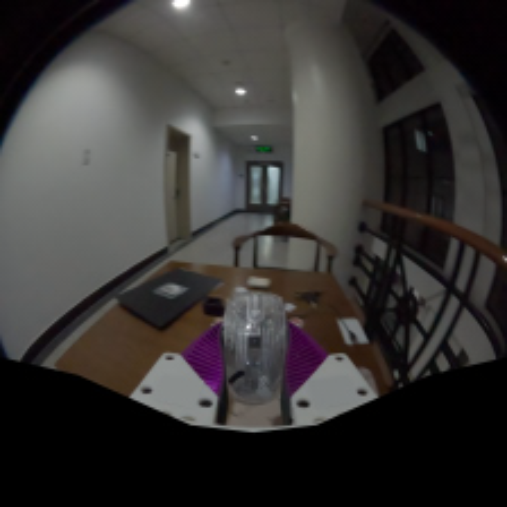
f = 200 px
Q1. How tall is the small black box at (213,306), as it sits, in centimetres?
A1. 3.2 centimetres.

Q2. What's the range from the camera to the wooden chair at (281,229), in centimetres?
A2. 144.3 centimetres.

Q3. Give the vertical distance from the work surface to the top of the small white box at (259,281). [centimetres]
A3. 1.9 centimetres.

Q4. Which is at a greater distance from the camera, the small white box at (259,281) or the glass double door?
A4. The glass double door.

